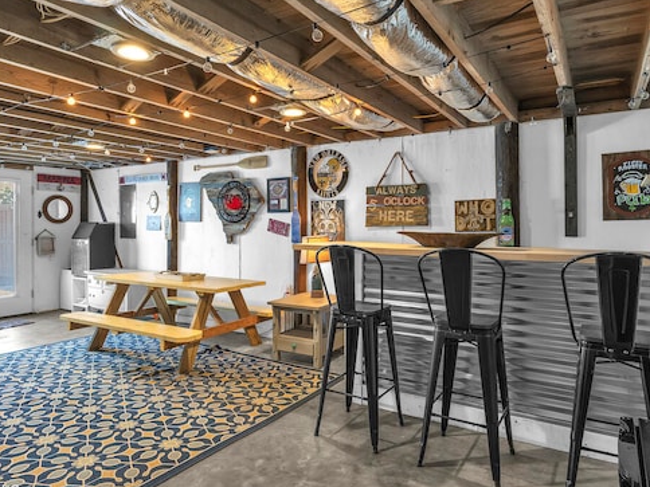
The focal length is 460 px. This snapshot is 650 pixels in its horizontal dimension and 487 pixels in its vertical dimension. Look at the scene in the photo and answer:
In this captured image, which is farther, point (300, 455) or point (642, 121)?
point (642, 121)

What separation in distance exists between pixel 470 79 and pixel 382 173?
2044 millimetres

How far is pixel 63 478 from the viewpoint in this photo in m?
2.56

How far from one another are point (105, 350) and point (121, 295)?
661 millimetres

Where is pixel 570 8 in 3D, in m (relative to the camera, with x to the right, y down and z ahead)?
(1.30, -1.25, 2.38)

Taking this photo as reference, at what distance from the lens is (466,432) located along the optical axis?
3088 mm

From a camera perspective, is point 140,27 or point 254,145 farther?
point 254,145

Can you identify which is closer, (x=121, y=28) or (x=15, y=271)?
(x=121, y=28)

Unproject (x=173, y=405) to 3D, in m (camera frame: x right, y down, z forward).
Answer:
(-1.16, 1.24, 3.54)

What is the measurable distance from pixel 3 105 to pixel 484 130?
4492mm

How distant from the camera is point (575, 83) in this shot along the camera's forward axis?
3603mm

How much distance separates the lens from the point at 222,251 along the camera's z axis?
641cm

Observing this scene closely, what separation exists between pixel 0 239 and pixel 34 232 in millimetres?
457

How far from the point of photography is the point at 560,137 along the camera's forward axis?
13.1 feet

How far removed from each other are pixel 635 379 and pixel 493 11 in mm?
2215

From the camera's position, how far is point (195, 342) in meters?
4.29

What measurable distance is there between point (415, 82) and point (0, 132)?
448 cm

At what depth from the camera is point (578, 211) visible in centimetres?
392

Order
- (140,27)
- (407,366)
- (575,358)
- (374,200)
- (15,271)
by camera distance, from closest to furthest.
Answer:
(140,27) < (575,358) < (407,366) < (374,200) < (15,271)

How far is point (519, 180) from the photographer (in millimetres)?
4191

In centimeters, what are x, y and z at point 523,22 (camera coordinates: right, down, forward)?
(112, -125, 253)

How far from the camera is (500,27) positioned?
260 cm

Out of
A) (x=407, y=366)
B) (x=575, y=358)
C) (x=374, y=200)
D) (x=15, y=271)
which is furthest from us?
(x=15, y=271)
